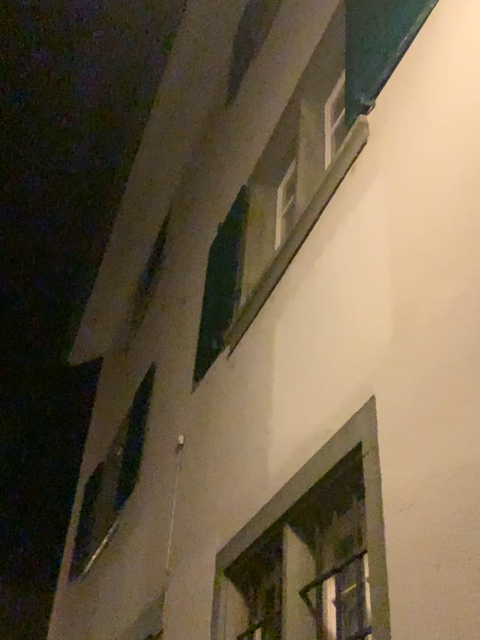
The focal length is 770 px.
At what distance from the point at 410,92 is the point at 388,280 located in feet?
2.83

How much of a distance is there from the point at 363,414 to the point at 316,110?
107 inches

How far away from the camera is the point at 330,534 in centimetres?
308

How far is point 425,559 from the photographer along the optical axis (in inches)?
88.2

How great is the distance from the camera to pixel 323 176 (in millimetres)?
4129

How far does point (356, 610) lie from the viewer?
271 centimetres

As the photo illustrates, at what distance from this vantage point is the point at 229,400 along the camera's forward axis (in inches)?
189

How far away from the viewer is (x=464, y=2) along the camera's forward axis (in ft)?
9.67

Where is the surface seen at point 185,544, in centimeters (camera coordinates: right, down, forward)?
(-34, 141, 480)

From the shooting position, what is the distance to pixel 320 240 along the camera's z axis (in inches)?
154

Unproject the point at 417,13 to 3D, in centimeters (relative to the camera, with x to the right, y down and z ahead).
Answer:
(76, -131, 336)

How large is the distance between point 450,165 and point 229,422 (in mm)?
2393

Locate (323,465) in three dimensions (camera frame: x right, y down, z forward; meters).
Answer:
(0.34, 0.59, 3.14)

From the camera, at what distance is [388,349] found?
9.34 feet

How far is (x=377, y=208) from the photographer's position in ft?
10.8
